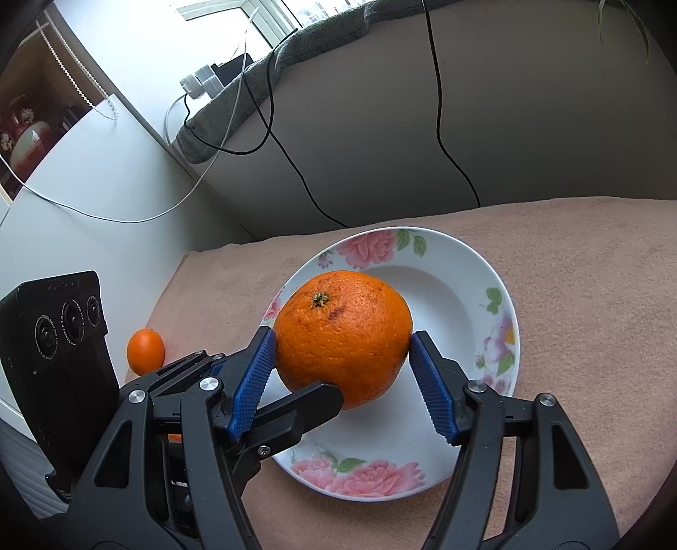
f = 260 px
> Measure the straight-line distance from the surface at (495, 284) to the surface at (148, 148).
Approximately 60.2 cm.
> Find the depth of the surface at (475, 367).
Maybe 11.7 cm.
> How much farther off is the surface at (148, 148) than the surface at (495, 284)?
By about 26.3 cm.
